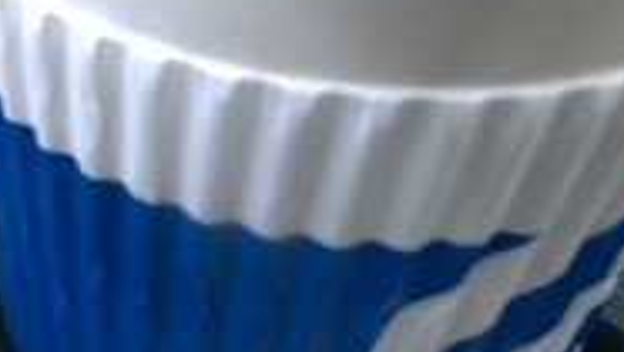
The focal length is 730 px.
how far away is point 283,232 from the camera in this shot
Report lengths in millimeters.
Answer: 48 millimeters
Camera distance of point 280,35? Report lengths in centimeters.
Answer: 4 centimeters
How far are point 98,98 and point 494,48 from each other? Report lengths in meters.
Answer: 0.02 meters
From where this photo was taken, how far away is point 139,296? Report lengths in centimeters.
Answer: 5 centimeters
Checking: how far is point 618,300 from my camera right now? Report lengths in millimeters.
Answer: 88 millimeters
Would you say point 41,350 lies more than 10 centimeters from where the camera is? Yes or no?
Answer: no
